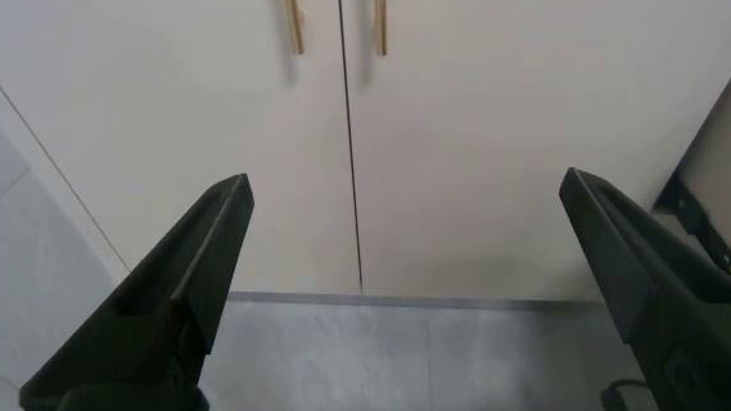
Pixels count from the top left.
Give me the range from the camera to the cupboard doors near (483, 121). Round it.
47 cm
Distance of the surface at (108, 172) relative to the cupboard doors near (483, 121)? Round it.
48 cm
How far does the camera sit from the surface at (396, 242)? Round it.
63 cm
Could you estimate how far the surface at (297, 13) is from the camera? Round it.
39 cm
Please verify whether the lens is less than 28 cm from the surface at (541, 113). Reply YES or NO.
NO
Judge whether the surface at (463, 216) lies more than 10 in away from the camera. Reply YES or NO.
YES
